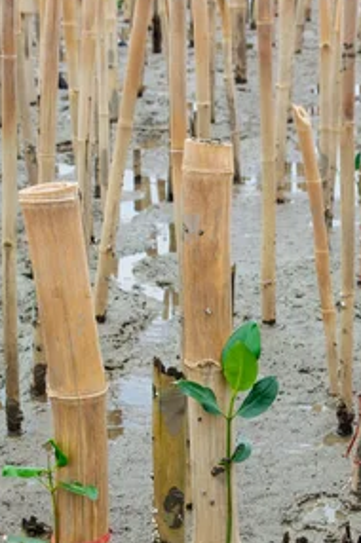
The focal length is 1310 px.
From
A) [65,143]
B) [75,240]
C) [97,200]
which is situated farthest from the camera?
[65,143]

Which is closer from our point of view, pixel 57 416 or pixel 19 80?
pixel 57 416

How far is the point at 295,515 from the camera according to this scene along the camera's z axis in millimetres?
2538

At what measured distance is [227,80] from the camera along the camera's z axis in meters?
3.87

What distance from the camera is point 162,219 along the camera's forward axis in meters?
4.30

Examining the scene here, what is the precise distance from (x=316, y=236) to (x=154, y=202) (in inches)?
69.1

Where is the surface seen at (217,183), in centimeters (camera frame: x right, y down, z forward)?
(4, -11, 157)

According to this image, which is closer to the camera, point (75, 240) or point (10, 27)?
point (75, 240)

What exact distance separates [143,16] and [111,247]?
0.58 metres

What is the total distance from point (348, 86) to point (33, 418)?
1.00 m

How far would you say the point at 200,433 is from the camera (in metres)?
1.64

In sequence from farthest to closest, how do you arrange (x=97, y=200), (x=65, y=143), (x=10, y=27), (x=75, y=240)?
(x=65, y=143) > (x=97, y=200) > (x=10, y=27) > (x=75, y=240)

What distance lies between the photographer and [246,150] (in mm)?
4935

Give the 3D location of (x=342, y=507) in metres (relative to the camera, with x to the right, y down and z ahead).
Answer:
(0.32, 0.47, 2.56)

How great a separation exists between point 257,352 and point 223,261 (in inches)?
4.7

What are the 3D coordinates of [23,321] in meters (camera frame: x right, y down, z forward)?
(-0.41, 0.13, 3.47)

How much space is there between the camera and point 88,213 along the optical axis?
3184mm

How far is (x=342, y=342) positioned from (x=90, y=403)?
140 centimetres

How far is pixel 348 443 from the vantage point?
281 cm

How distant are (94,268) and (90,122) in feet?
1.92

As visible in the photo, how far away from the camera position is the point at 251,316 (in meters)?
3.52

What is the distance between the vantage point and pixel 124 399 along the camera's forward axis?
309 cm

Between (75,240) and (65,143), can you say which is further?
(65,143)
